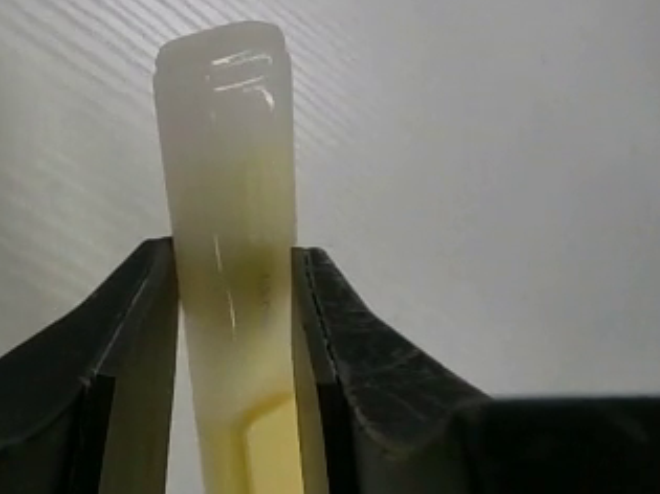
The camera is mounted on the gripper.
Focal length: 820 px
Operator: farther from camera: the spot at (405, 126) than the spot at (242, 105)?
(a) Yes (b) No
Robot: a
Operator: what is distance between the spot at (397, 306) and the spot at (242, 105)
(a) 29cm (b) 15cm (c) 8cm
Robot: b
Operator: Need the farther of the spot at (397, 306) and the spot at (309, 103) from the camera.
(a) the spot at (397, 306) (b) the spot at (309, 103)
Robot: a
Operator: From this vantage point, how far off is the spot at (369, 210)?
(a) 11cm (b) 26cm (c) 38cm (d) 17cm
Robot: b
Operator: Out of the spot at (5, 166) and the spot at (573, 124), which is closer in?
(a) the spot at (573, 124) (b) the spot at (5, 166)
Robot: b
